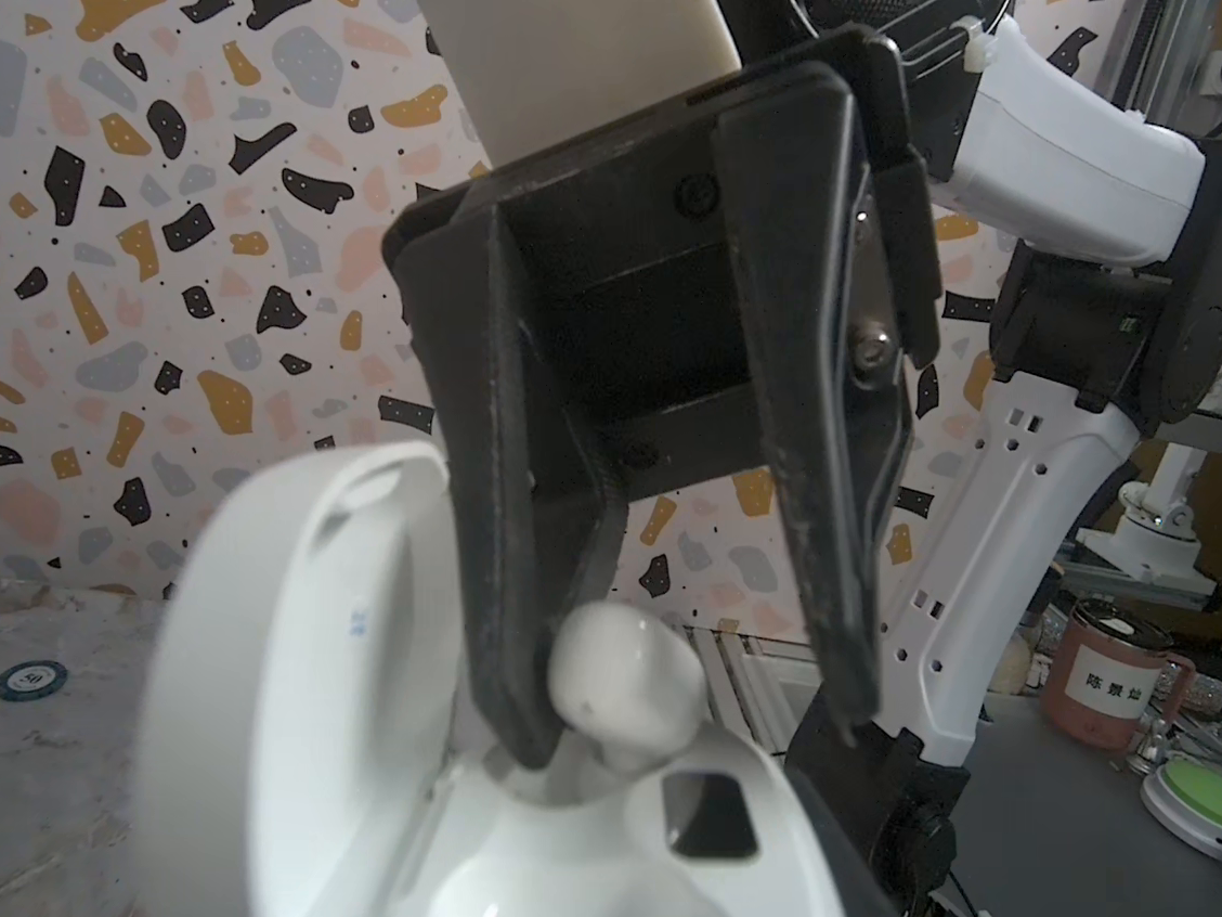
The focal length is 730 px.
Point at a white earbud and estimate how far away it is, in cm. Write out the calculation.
Position in the image: (624, 668)
Edge pixels: (565, 620), (687, 745)
Apparent size = √((687 - 565)² + (745 - 620)²) = 175 px
Actual size ≈ 2.0 cm
Distance from the camera = focal length · actual size / apparent size = 730 · 2.0 / 175 = 8.3 cm
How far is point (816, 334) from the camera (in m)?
0.09
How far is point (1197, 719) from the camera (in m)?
0.81
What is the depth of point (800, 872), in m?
0.07
